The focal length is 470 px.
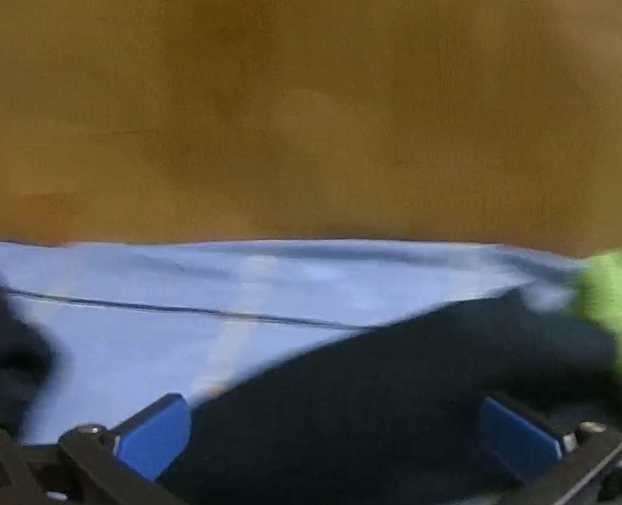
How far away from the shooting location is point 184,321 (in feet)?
0.997

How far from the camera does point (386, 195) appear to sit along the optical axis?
39.6 cm

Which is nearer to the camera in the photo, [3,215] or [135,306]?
[135,306]

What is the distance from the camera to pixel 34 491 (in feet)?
0.202

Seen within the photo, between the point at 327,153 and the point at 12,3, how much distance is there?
33.1cm

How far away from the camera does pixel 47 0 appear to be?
318 millimetres

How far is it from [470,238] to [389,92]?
0.495ft

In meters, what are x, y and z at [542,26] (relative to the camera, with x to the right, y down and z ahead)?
(0.184, -0.189, 0.316)

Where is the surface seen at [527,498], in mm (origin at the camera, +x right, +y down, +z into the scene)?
(36, 40, 64)

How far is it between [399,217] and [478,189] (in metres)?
0.074

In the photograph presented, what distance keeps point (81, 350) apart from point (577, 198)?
42.5 cm

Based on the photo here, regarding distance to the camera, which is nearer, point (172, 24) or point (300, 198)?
point (172, 24)

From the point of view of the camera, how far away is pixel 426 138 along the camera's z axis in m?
0.370

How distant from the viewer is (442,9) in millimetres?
320

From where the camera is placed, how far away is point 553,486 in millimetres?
66

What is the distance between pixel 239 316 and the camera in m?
0.312

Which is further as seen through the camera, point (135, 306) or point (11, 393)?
point (135, 306)
